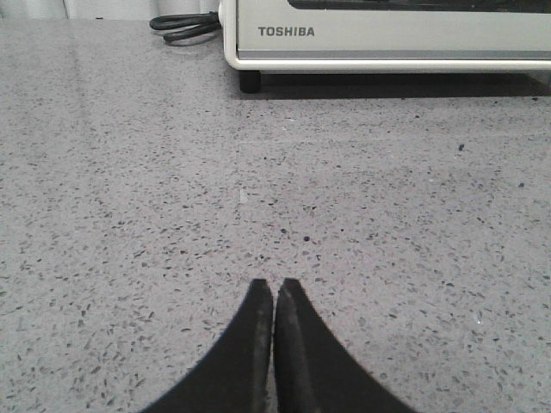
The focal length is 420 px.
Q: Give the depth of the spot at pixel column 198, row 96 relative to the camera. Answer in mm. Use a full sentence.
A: The distance between the lens and the spot at pixel column 198, row 96 is 331 millimetres.
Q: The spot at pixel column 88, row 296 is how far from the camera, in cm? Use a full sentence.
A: Seen from the camera, the spot at pixel column 88, row 296 lies at a depth of 16.9 centimetres.
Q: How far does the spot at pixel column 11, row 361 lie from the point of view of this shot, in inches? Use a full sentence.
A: Measured from the camera, the spot at pixel column 11, row 361 is 5.8 inches away.
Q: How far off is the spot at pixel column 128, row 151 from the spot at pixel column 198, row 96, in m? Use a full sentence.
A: The distance separating the spot at pixel column 198, row 96 and the spot at pixel column 128, row 151 is roughly 0.091 metres.
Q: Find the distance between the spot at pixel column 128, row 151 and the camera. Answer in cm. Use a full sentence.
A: The depth of the spot at pixel column 128, row 151 is 26.0 centimetres.
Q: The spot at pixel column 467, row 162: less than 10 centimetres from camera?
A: No
